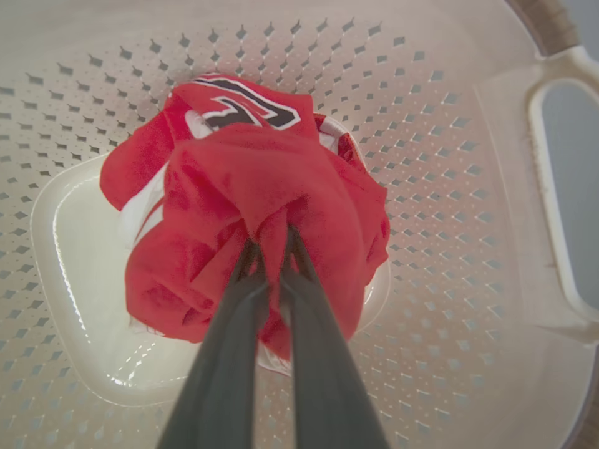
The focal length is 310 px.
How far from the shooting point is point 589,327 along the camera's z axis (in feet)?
0.452

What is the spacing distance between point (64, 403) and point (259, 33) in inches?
9.30

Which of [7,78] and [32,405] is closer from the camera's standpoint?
[7,78]

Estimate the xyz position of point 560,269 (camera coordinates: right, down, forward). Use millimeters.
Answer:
(121, 21, 147)

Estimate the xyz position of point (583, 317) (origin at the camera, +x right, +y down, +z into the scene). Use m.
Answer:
(0.126, 0.042, 0.140)

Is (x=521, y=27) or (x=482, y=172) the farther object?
(x=482, y=172)

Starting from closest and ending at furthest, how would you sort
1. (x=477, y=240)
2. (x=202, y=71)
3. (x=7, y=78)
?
(x=7, y=78), (x=202, y=71), (x=477, y=240)

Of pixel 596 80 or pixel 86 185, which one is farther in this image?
pixel 86 185

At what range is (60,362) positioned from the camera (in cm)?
18.6

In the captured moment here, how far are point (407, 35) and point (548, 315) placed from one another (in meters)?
0.151

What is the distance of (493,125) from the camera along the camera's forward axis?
0.516 feet

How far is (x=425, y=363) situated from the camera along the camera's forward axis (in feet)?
0.686

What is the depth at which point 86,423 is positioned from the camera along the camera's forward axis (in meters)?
0.184

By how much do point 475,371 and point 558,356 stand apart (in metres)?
0.046

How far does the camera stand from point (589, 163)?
0.299 m

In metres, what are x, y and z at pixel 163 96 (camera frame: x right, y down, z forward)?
(-0.072, -0.068, 0.156)

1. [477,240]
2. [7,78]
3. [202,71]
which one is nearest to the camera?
[7,78]

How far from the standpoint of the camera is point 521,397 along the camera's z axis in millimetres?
159

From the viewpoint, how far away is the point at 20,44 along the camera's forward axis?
0.095 metres

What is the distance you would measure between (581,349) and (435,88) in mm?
144

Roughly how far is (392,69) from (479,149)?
0.064 meters

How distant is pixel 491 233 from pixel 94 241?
263 millimetres

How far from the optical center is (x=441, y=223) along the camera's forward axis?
0.706 ft
